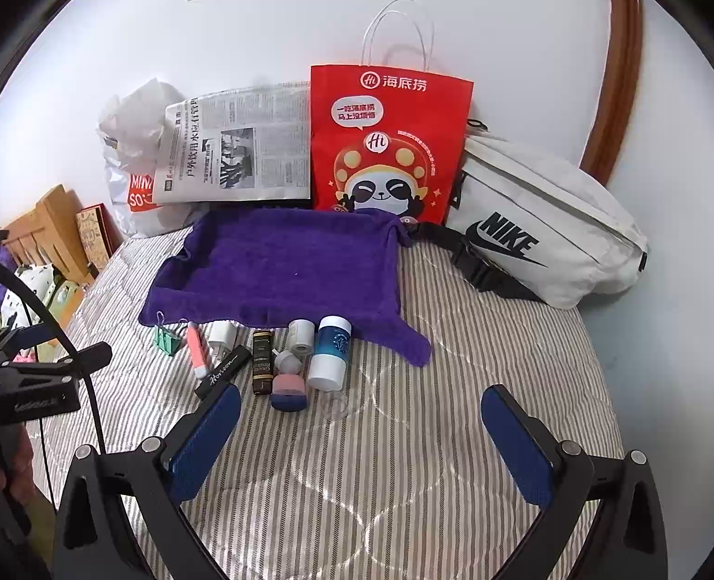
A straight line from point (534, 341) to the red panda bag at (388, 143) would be 35.4 cm long.
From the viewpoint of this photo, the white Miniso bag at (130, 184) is 37.5 cm away.
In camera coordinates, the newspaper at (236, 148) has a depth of 39.3 cm.
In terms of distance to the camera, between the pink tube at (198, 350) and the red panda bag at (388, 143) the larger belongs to the red panda bag.
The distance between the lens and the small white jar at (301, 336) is 29.7 cm.
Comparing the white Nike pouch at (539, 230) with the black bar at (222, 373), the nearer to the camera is the black bar.
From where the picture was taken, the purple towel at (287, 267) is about 40.1 cm away.
